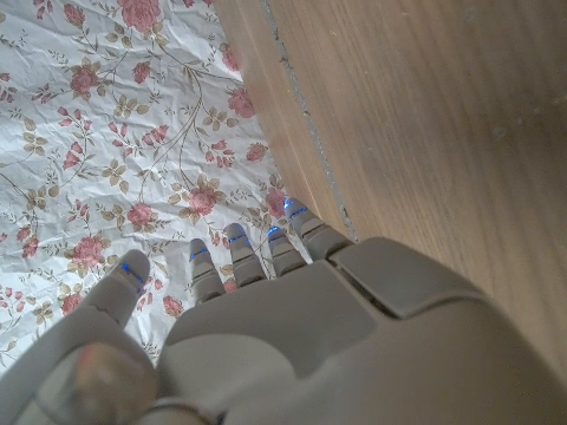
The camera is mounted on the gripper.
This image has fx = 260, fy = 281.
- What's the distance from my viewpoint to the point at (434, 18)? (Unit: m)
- 0.131 meters.
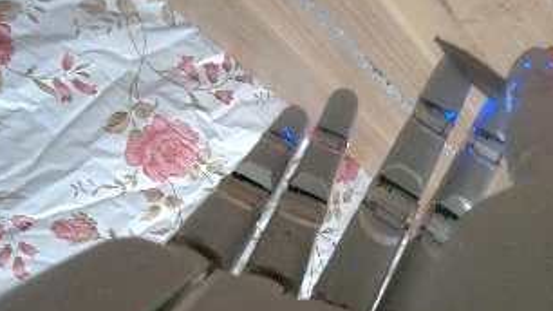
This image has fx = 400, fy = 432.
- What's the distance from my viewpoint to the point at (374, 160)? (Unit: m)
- 0.594 meters.
